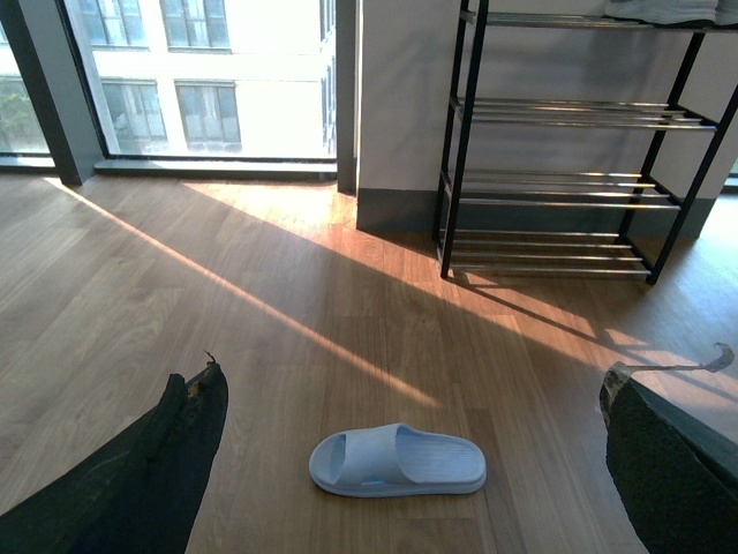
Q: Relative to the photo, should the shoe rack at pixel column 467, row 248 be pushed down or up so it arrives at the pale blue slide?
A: Down
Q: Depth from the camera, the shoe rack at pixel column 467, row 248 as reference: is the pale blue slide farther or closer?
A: Closer
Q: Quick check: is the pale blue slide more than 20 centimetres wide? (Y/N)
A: N
